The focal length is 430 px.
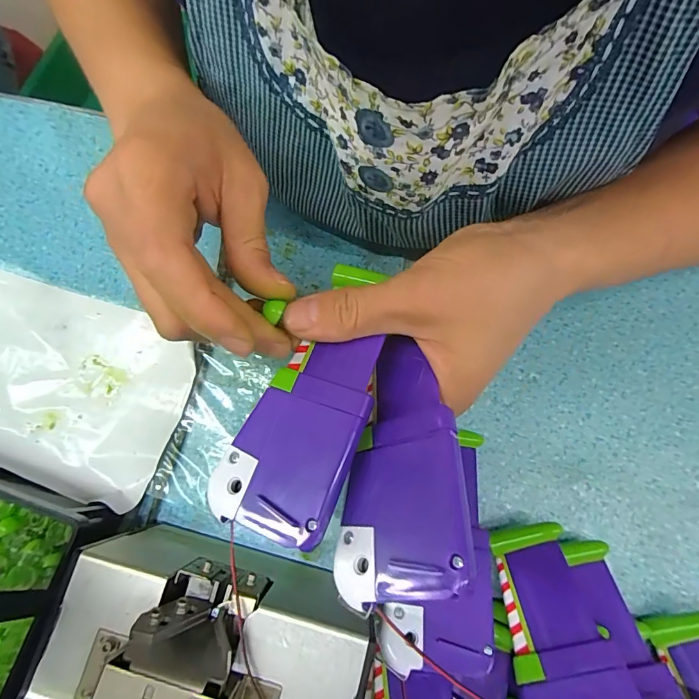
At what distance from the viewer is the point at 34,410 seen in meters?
0.267

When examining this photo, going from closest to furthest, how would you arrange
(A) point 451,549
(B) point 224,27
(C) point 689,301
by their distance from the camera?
(A) point 451,549, (B) point 224,27, (C) point 689,301

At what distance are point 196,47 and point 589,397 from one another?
0.287 m

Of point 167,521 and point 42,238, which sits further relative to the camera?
point 42,238

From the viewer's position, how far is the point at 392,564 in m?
0.149

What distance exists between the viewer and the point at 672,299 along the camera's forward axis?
278 millimetres

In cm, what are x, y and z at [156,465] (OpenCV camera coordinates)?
(-11.2, 6.8, 25.1)

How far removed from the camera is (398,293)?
0.548ft

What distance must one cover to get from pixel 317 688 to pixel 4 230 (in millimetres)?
338

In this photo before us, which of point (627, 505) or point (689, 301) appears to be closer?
point (627, 505)

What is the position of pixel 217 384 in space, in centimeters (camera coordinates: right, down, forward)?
(-8.3, 2.2, 26.9)

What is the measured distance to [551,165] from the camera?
0.200 meters

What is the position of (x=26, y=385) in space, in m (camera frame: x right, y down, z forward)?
(-0.203, 0.023, 0.270)

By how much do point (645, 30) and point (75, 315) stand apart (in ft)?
1.058

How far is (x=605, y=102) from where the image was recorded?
16.9 cm

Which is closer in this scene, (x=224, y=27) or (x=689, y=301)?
(x=224, y=27)

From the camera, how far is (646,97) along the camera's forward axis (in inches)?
6.40

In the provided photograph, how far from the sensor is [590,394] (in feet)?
0.867

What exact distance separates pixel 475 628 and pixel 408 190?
0.672 ft

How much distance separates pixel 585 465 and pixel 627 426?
36mm

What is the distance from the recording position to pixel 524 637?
0.658 ft

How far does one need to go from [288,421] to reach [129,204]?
9.8 cm

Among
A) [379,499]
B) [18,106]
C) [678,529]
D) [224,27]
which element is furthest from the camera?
[18,106]
